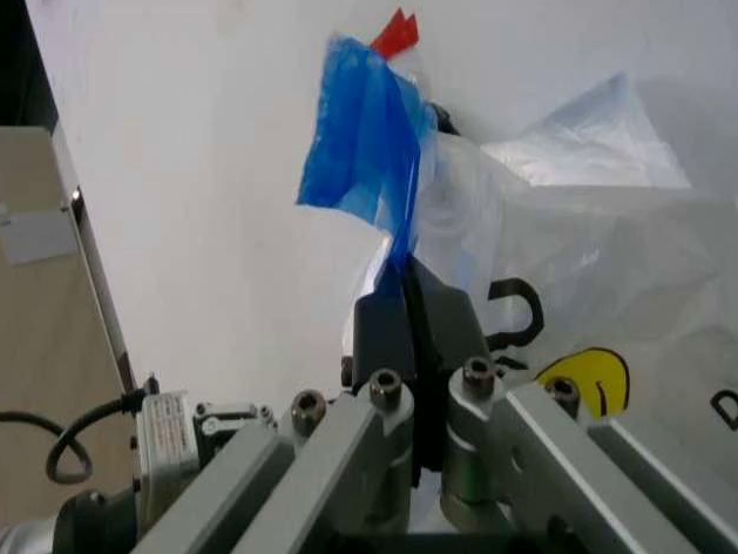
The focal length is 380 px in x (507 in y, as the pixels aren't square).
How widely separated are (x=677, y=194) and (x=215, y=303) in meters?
0.60

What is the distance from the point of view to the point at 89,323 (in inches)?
76.37

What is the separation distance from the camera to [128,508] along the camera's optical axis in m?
0.24

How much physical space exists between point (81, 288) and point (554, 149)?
7.676 feet

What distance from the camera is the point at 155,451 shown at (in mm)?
200

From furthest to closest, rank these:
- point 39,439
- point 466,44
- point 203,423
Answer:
point 39,439 → point 466,44 → point 203,423

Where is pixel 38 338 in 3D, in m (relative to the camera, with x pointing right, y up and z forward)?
(-1.559, -0.217, 1.757)

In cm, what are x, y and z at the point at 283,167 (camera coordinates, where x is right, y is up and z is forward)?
(-11.3, 10.9, 50.6)

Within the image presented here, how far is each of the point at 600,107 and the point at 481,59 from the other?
0.11 metres

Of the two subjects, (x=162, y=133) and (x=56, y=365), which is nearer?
(x=162, y=133)

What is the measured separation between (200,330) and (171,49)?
349 mm

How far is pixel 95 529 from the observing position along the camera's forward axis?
0.738ft

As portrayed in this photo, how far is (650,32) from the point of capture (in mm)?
282

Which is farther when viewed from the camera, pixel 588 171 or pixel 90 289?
pixel 90 289

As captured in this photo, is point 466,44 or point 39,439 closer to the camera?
point 466,44

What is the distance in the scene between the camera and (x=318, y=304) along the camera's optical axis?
19.85 inches

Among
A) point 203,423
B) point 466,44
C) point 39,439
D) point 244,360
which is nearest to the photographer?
point 203,423

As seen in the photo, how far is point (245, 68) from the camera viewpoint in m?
0.52

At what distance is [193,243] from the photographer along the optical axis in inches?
25.21

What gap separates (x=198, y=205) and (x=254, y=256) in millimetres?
138

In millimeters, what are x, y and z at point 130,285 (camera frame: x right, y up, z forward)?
(-495, -14, 783)

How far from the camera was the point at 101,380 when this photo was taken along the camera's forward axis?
6.263 feet

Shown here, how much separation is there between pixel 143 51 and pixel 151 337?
404mm
